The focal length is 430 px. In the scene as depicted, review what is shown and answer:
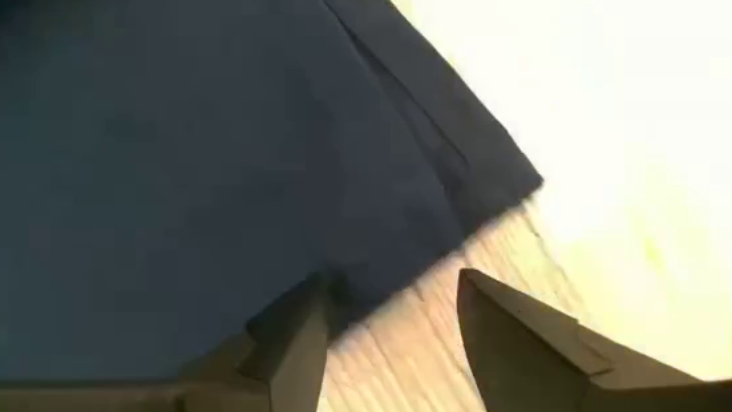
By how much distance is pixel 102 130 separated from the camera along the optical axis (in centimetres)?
12.1

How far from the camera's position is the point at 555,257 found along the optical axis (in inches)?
5.07

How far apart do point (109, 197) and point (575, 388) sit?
0.405 ft

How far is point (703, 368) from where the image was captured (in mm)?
131

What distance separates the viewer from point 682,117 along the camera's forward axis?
0.129 meters

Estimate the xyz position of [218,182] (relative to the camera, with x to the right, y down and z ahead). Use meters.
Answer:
(-0.043, -0.007, 0.123)

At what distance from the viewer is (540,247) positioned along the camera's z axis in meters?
0.129

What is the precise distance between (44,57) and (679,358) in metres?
0.206

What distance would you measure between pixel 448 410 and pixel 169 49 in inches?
5.27

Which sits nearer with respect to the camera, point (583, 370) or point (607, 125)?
point (583, 370)

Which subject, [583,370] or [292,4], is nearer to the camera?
[583,370]

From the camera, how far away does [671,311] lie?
0.130 m

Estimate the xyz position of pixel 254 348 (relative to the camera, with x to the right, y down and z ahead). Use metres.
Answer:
(-0.017, 0.022, 0.064)

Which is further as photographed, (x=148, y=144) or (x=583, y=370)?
(x=148, y=144)

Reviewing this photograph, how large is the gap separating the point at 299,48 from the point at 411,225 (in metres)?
0.060

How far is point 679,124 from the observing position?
0.422 ft

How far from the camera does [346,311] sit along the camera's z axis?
0.126m

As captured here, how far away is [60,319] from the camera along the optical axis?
4.76 inches

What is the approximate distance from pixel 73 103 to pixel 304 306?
3.77 inches

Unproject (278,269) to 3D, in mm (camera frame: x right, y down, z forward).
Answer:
(-26, 18, 124)

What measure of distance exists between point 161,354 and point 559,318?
0.354ft
